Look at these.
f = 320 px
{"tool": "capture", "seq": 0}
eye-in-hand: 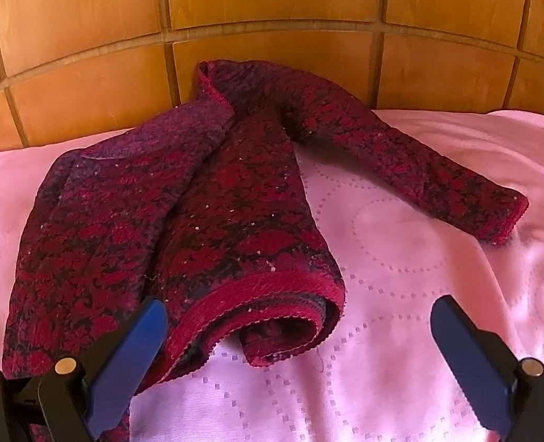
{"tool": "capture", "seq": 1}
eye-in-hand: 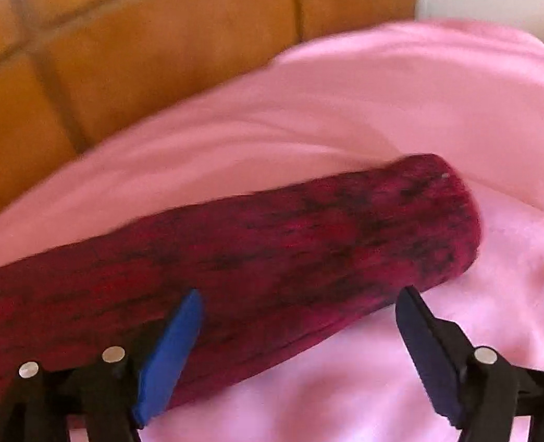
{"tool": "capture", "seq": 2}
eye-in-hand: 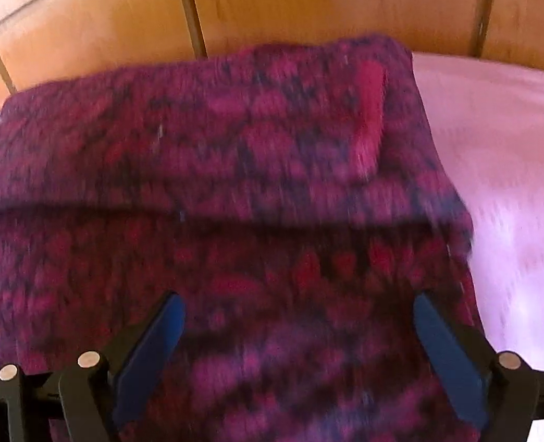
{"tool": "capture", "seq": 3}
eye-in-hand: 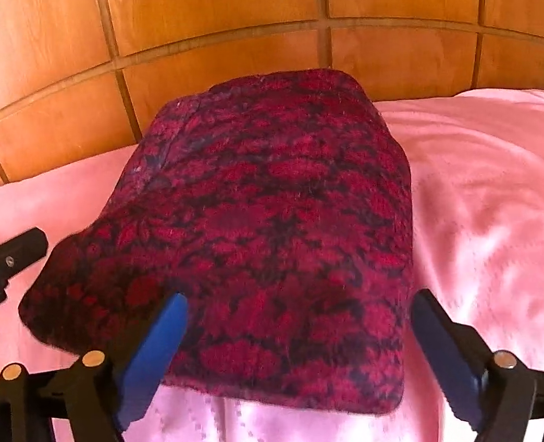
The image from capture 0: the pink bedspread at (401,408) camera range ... 178mm
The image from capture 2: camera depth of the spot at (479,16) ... 293mm
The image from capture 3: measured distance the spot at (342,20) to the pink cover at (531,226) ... 463mm
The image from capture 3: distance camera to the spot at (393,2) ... 468mm
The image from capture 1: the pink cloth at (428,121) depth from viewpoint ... 310mm
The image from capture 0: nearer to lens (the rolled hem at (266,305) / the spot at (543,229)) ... The rolled hem at (266,305)
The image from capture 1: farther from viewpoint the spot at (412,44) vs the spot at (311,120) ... The spot at (412,44)
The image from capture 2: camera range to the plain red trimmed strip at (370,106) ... 141mm
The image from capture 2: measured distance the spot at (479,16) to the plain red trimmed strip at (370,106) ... 346mm
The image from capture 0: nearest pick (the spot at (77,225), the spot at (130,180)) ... The spot at (77,225)
